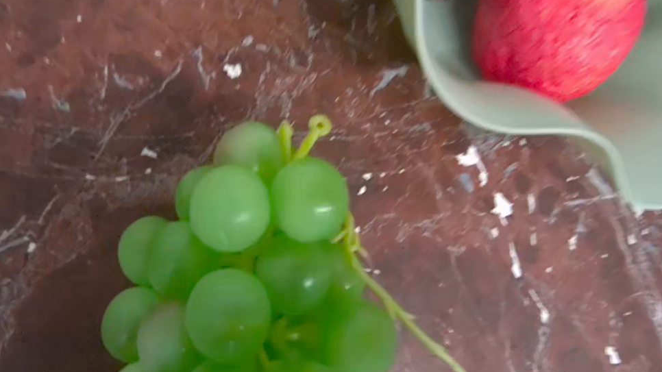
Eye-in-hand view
Query: Where in the image can you see the green grapes?
Result: (244,307)
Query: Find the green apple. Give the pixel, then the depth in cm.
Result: I can't see the green apple here.
Query: Find a red apple. Give the pixel, then the depth in cm.
Result: (560,12), 15.9 cm
